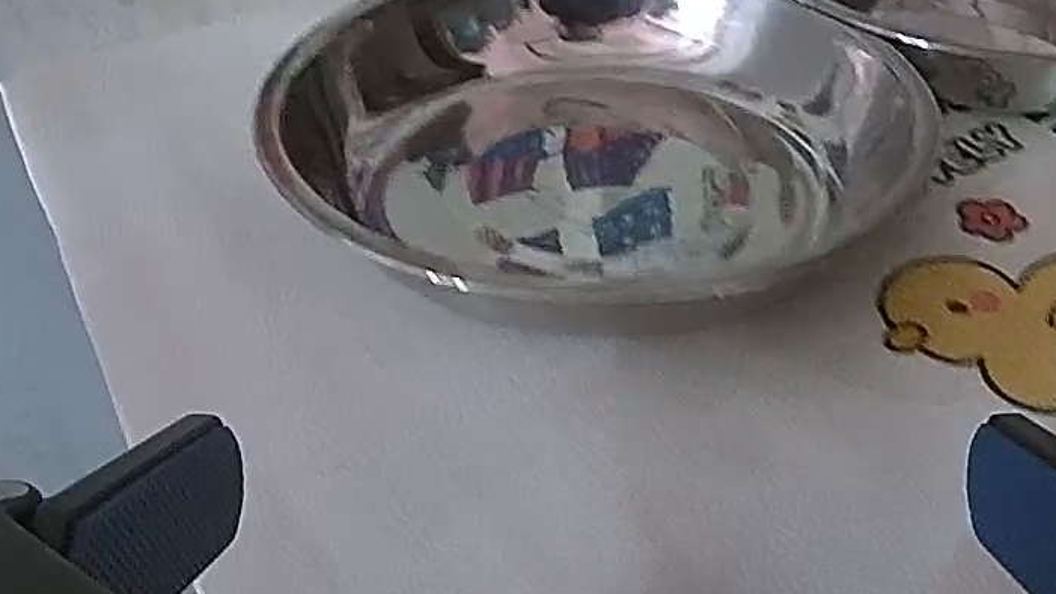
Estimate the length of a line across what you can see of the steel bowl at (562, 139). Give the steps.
True span ≈ 15.9 cm
Edges: (254, 122), (931, 167)
Apparent span = √((931 − 254)² + (167 − 122)²) = 678 px
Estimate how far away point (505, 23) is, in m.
0.328
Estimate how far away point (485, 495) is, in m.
0.204
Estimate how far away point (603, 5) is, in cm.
33.0
